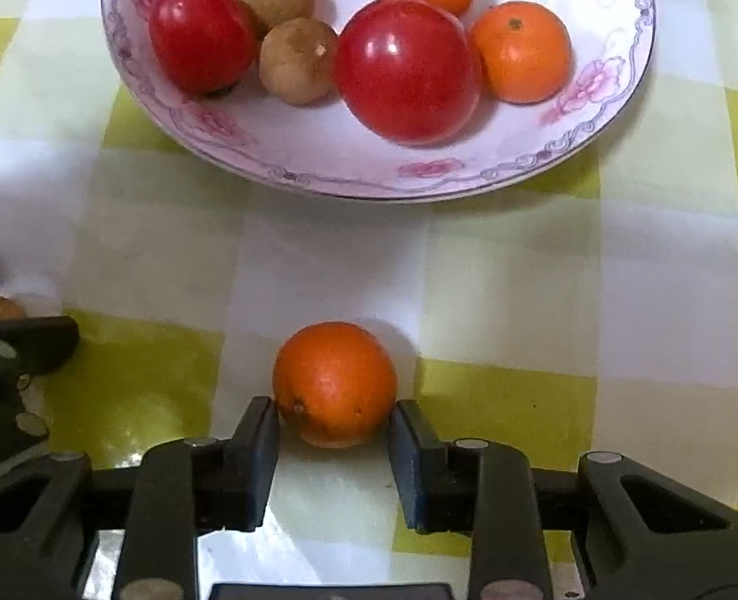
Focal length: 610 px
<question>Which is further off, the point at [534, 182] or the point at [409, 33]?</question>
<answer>the point at [534, 182]</answer>
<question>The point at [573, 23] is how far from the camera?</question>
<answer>roughly 19.0 cm</answer>
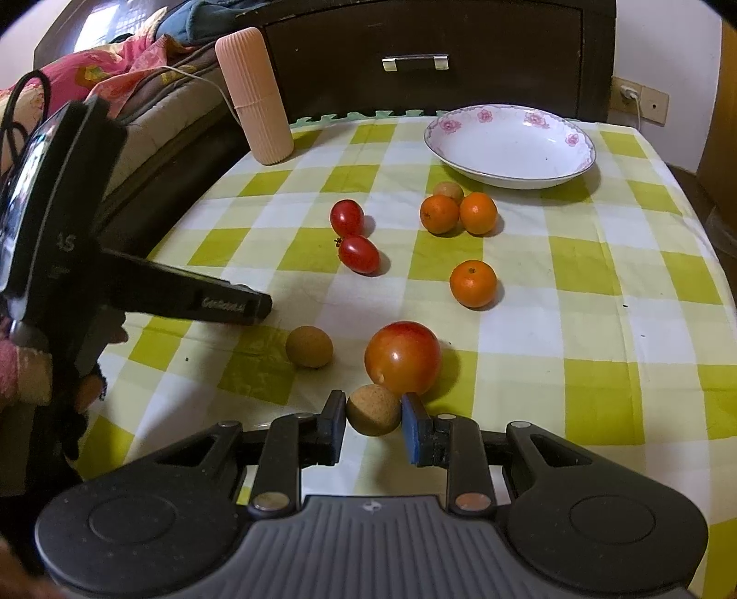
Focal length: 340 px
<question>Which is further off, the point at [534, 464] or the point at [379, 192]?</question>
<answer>the point at [379, 192]</answer>
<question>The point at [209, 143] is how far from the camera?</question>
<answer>roughly 43.6 cm</answer>
